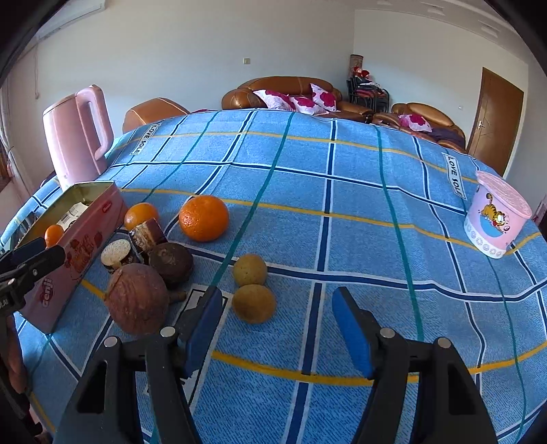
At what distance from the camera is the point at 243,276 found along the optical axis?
143 millimetres

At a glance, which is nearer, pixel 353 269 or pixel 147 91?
pixel 353 269

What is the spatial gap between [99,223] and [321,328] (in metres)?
0.247

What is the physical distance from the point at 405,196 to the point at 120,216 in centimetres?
37.0

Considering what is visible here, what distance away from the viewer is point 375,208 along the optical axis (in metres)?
0.222

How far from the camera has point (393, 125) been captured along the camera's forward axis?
2.380 meters

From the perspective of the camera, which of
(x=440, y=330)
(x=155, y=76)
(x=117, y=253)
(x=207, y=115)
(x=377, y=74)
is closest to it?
(x=440, y=330)

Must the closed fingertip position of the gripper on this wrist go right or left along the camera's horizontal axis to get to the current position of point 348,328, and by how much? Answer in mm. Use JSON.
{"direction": "right", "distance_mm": 32}

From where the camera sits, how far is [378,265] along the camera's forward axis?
162mm

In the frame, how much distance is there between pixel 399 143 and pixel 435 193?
0.102m

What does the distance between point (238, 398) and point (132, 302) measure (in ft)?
0.277

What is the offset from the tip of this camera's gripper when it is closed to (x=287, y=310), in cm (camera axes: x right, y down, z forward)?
(0.7, 1.7, 1.1)

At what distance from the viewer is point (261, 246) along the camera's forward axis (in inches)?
7.26

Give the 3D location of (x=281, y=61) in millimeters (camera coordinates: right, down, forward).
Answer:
(78, -2454, 2222)

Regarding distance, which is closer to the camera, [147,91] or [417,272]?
[417,272]

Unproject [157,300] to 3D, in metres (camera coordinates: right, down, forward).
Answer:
(-0.073, 0.040, 0.111)

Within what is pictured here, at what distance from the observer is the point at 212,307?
0.311ft

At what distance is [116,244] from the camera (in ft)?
0.488

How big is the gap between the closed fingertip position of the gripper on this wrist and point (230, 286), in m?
0.044

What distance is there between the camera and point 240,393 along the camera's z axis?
0.322ft

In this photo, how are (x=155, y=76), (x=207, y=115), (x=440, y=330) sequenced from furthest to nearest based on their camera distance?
(x=155, y=76) > (x=207, y=115) > (x=440, y=330)

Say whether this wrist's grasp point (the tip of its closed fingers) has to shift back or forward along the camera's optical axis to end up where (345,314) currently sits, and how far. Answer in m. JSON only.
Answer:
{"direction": "back", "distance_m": 0.038}

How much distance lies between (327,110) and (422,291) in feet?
9.479

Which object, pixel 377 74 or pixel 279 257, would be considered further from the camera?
pixel 377 74

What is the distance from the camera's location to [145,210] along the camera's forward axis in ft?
0.598

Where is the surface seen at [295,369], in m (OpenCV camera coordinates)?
(0.012, 0.082, 0.110)

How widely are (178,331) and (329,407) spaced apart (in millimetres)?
96
